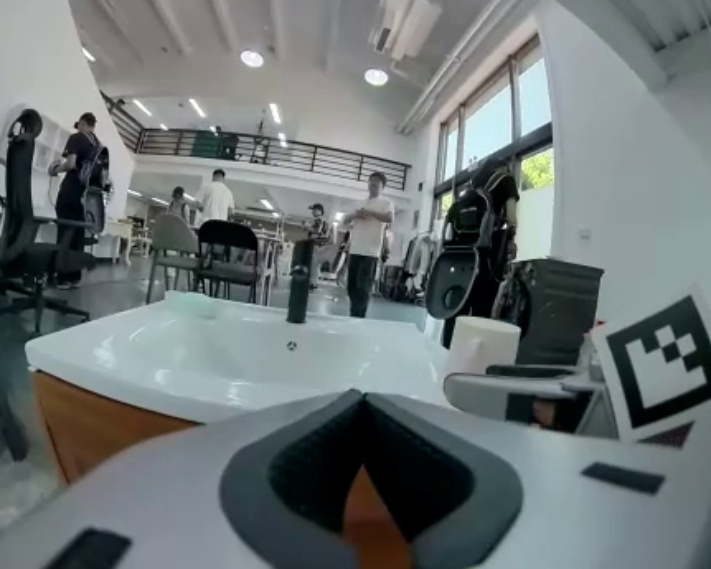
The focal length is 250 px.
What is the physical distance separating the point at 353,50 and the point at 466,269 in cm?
603.2

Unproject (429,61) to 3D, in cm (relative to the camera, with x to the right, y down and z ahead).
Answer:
(156.6, -474.1, 406.0)

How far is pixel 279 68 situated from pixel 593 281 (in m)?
7.309

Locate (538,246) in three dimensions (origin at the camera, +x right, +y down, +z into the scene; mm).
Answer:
(2206, -446, 2569)

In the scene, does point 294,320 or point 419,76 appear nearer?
point 294,320

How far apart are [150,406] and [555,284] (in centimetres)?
176.9

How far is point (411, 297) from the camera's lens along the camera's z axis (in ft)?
16.692

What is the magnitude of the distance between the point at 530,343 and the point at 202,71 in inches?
318.81

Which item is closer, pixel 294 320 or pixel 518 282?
pixel 294 320

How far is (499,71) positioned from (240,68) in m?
5.846

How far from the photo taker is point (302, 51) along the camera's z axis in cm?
458.4

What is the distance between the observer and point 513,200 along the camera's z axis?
132.1 centimetres

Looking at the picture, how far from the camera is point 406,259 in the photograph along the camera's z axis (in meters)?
5.145

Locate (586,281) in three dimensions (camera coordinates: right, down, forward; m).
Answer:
(1.427, -0.009, 1.205)

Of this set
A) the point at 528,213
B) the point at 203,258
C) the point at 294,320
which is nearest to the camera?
the point at 294,320

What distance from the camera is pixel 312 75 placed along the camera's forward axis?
16.540ft

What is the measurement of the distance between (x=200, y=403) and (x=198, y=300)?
0.361 meters

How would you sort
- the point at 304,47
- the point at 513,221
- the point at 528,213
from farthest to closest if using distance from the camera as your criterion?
the point at 304,47, the point at 528,213, the point at 513,221

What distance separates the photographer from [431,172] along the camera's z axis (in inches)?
205.98

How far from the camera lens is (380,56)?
4379 mm

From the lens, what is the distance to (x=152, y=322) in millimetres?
341

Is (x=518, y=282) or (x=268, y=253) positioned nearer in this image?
(x=518, y=282)

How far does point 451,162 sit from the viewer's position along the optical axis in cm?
483.4
